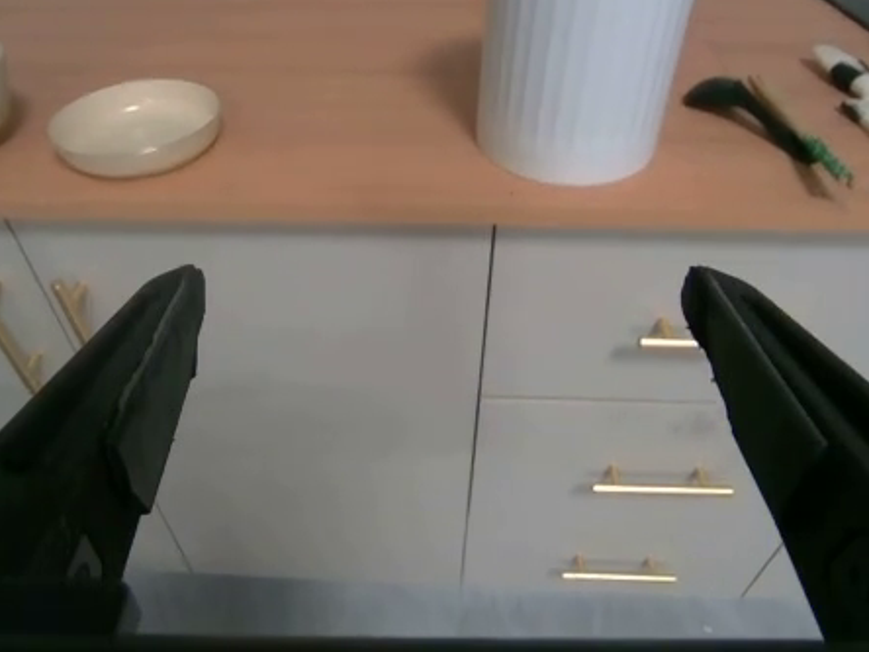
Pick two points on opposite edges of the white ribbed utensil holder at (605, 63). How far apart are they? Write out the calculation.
Actual span ≈ 12.7 cm
Endpoints: (485, 53), (674, 69)
Span in pixels = √((674 − 485)² + (69 − 53)²) = 190 px
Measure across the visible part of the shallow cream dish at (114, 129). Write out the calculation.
Actual span ≈ 13.5 cm
Endpoints: (49, 129), (218, 129)
Span in pixels = 218 − 49 = 169 px
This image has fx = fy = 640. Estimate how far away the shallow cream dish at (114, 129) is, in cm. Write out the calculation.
Depth = focal length × actual span / span in pixels = 640 × 13.5 / 169 = 51.1 cm
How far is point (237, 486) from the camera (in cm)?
75.8
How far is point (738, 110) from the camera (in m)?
0.551
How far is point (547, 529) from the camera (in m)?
0.778
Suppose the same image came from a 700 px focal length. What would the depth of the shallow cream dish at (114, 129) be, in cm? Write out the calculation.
Depth = focal length × actual span / span in pixels = 700 × 13.5 / 169 = 55.9 cm
